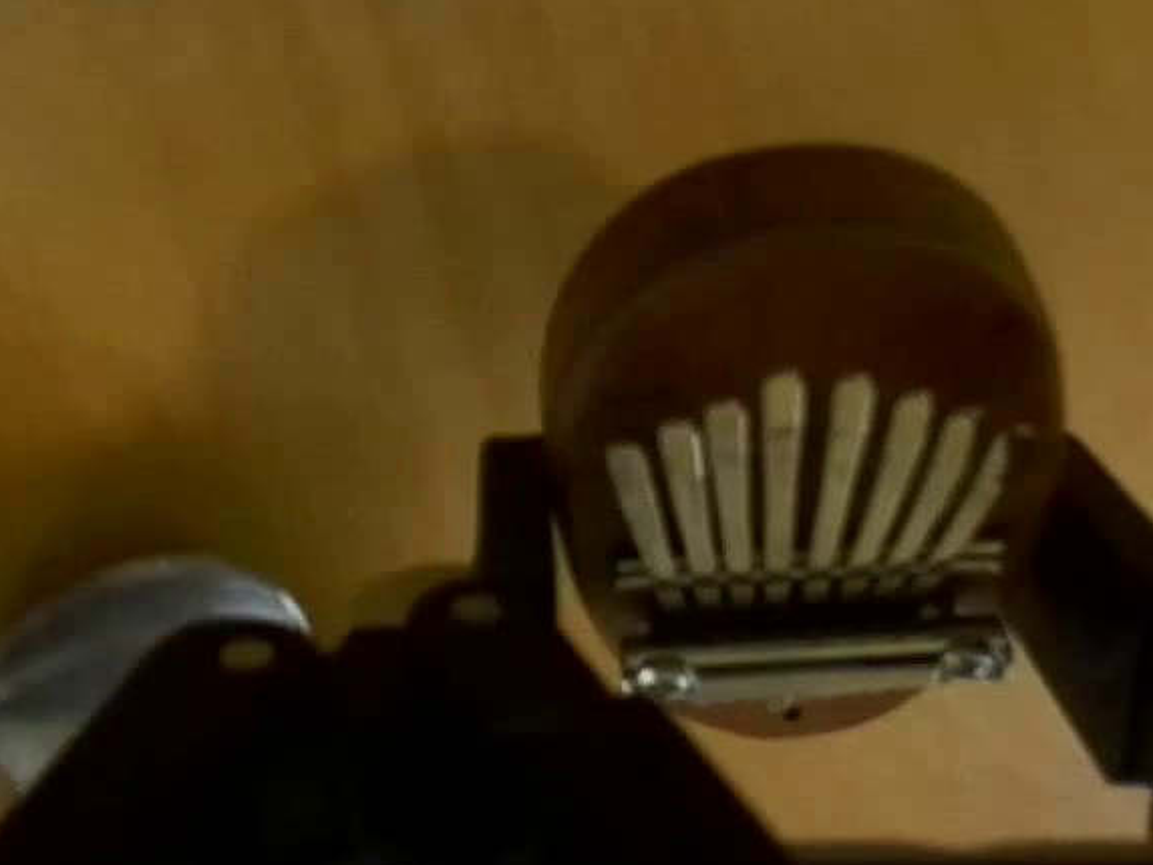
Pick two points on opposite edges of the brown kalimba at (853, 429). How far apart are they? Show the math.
Actual span ~ 4.8 cm
Opposite edges: (552, 478), (1063, 396)
Span in the image = sqrt((1063 - 552)**2 + (478 - 396)**2) = 518 px
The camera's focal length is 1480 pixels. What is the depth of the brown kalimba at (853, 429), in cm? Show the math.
Depth = focal length * actual span / span in the image = 1480 * 4.8 / 518 = 13.7 cm
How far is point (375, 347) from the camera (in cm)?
18.4
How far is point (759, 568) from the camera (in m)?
0.148
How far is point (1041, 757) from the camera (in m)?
0.239
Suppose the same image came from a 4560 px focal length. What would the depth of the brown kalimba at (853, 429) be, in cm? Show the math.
Depth = focal length * actual span / span in the image = 4560 * 4.8 / 518 = 42.3 cm
